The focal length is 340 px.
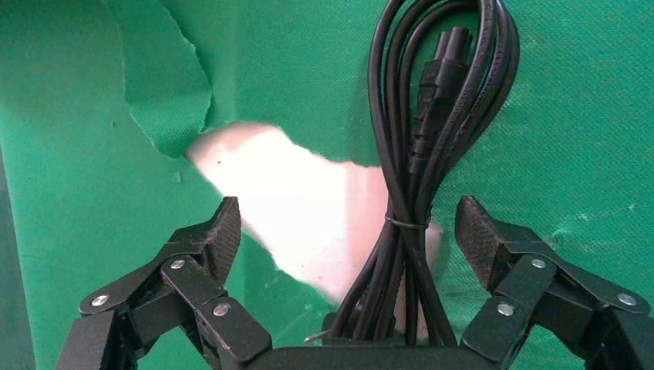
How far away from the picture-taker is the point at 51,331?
324 mm

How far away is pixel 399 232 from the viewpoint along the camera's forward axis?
15.7cm

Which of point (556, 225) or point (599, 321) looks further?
point (556, 225)

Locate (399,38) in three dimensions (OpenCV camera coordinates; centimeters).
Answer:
(3.3, -7.0, 15.5)

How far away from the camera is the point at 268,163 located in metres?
0.20

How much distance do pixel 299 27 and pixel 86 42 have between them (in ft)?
0.53

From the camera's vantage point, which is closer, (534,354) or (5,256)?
(534,354)

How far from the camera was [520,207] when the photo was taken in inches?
6.46

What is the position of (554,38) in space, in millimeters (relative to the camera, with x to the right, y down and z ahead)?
(99, -66, 145)

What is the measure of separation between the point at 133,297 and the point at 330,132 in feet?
0.41

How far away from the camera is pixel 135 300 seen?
0.325 feet

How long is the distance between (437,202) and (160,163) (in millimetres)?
185

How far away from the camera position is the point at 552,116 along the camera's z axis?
5.97 inches

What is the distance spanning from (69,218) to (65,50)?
0.440ft

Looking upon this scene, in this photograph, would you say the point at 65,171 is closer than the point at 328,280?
No

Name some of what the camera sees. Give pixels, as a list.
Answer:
- cord (432, 139)

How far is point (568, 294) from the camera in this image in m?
0.10

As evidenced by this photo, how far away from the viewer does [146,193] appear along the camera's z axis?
0.24 meters
